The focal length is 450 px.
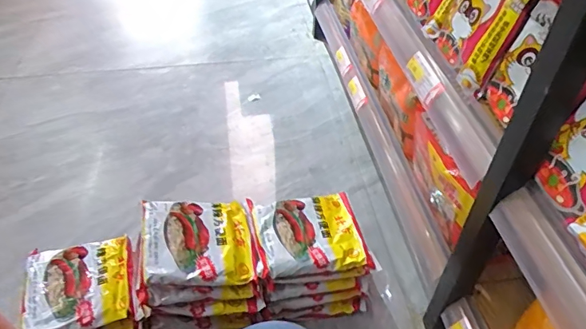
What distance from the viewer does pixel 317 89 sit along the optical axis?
112.9 centimetres

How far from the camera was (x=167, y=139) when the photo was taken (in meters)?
1.020

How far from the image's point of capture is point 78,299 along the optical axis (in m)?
0.611

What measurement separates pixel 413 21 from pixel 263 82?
563 millimetres

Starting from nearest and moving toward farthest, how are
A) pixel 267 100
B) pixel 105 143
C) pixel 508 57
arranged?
pixel 508 57, pixel 105 143, pixel 267 100

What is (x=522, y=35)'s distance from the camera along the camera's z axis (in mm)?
475

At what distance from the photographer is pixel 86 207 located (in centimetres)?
87.7

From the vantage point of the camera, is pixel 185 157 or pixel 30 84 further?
pixel 30 84

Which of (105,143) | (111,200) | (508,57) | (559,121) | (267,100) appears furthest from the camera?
(267,100)

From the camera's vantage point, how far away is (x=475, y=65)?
52.9cm

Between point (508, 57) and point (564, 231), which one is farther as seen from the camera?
point (508, 57)

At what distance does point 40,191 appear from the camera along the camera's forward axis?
0.908 m

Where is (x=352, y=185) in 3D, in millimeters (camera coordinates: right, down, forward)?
(118, 42, 896)

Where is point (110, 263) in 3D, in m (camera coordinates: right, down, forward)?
(-0.260, 0.142, 0.645)

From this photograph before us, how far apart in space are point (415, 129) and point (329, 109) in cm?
42.2

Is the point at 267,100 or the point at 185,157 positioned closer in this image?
the point at 185,157

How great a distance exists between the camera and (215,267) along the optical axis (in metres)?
0.581

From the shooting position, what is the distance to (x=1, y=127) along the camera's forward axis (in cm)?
105.9

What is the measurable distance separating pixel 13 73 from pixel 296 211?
1.007 metres

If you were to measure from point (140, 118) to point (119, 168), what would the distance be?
15.0cm

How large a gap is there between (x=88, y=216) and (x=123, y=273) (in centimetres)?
28.0

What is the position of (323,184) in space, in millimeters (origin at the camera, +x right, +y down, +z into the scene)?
(62, 41, 911)

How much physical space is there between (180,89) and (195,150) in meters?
0.262
